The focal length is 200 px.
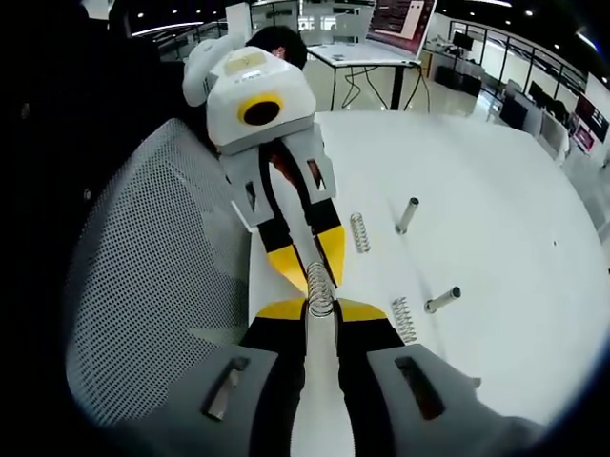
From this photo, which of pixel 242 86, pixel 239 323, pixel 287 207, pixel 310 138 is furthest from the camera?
pixel 287 207

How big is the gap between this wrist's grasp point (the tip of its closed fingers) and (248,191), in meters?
0.101

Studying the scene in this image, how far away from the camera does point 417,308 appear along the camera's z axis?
19.8cm

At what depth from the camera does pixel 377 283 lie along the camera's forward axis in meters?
0.224

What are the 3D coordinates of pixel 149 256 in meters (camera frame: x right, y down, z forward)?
(-0.157, 0.035, 0.145)

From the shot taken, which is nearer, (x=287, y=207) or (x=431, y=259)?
(x=431, y=259)

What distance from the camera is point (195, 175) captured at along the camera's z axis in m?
0.223

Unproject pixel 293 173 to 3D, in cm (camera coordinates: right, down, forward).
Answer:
(-1.6, -3.9, 16.7)

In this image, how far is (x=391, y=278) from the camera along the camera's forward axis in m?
0.226

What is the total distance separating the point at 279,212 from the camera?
0.530 feet

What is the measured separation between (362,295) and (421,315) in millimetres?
78

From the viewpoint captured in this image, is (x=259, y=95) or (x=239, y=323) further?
(x=239, y=323)

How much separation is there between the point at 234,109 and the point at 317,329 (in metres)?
0.210

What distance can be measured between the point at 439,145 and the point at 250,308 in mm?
539

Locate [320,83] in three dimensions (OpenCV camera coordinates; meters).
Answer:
(0.074, -1.178, 1.449)

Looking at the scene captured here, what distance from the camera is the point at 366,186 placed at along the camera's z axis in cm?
33.1

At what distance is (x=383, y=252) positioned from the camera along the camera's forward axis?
250mm

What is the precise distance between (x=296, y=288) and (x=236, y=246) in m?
0.107

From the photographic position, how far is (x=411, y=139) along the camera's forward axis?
0.430 meters

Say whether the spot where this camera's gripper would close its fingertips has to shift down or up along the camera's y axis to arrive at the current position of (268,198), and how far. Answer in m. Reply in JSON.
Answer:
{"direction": "up", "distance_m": 0.079}

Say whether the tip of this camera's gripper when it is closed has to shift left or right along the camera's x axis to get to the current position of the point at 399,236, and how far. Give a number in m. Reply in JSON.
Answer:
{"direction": "right", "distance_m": 0.119}

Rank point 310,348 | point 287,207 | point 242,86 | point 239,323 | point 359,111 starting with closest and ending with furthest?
point 242,86 → point 310,348 → point 239,323 → point 287,207 → point 359,111

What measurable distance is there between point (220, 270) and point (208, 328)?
0.249 feet

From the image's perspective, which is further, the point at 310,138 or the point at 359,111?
the point at 359,111

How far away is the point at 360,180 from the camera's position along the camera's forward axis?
13.42 inches

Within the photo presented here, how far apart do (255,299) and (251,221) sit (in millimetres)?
116

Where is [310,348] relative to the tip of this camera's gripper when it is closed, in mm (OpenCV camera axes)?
(-6, 72, 54)
